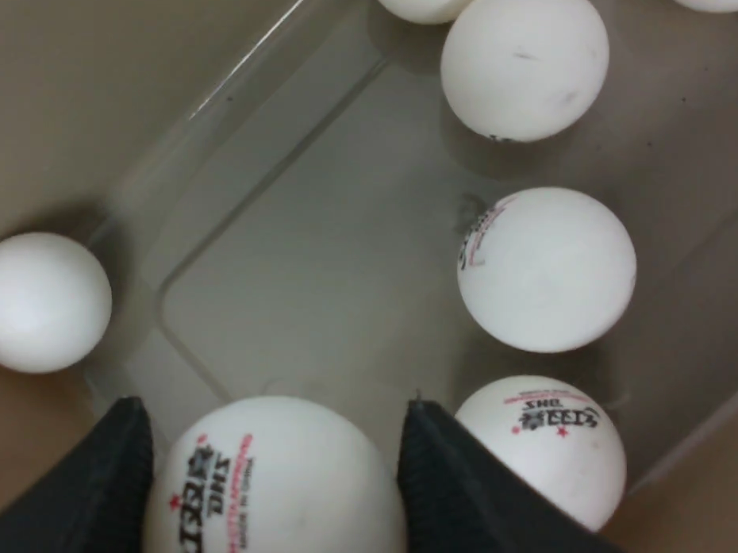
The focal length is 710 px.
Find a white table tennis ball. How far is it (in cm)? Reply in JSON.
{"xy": [38, 288], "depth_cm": 18.7}
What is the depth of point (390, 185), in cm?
20.5
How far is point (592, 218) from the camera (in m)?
0.156
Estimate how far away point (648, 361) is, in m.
0.181
